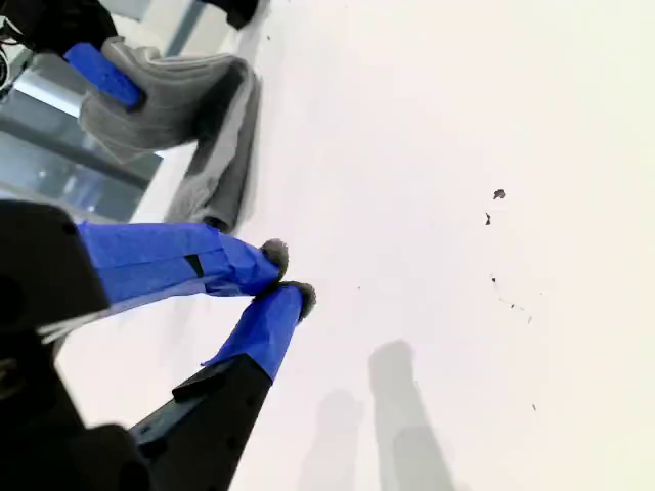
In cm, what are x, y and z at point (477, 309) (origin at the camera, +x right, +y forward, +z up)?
(4.3, 13.6, -1.9)

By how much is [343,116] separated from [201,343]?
0.547ft

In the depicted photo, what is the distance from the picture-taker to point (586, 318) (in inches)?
4.30

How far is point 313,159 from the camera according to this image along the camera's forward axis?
26.5 centimetres

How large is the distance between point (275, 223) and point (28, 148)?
7.176 ft

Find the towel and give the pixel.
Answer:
(200, 123)

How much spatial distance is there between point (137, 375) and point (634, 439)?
1.190 feet

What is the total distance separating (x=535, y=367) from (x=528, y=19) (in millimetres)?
118

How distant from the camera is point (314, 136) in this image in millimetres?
275

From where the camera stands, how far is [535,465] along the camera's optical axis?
0.108 m

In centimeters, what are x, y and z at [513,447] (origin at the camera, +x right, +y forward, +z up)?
(4.4, 11.3, -4.9)

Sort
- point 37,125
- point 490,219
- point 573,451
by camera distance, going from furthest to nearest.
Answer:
point 37,125
point 490,219
point 573,451

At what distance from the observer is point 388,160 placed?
0.200 m

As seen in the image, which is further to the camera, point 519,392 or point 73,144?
point 73,144

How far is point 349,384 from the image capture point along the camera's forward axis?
6.73 inches

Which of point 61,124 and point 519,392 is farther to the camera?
point 61,124

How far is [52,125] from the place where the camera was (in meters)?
2.042

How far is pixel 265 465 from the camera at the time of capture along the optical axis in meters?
0.195
